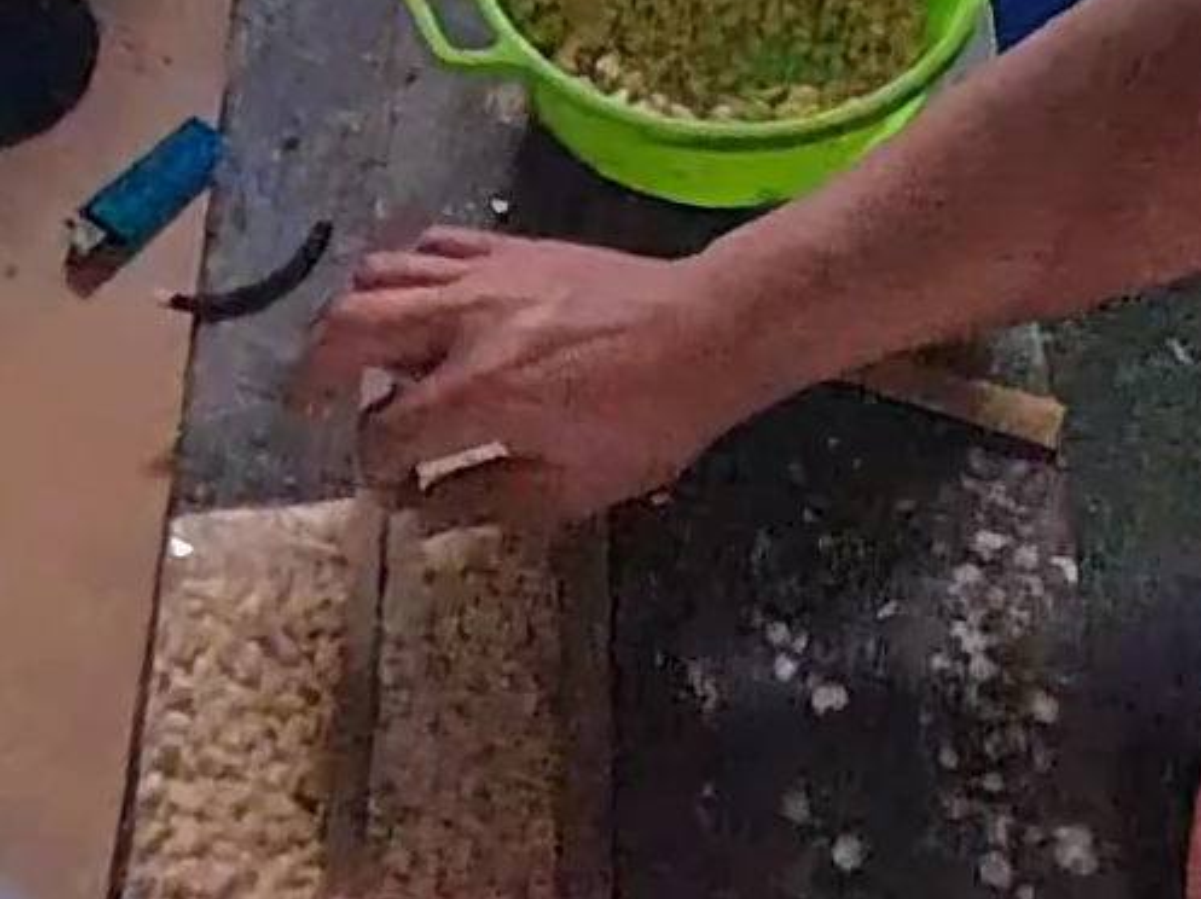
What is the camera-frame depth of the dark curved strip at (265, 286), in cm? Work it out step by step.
Opposite edges: (165, 306), (333, 223)
Physical span across the line of sight ≈ 7.8 cm
Apparent span = sqrt((333 - 165)^2 + (306 - 223)^2) = 187 px
Focal length ≈ 1420 px
Distance = focal length * physical span / apparent span = 1420 * 7.8 / 187 = 59.2 cm
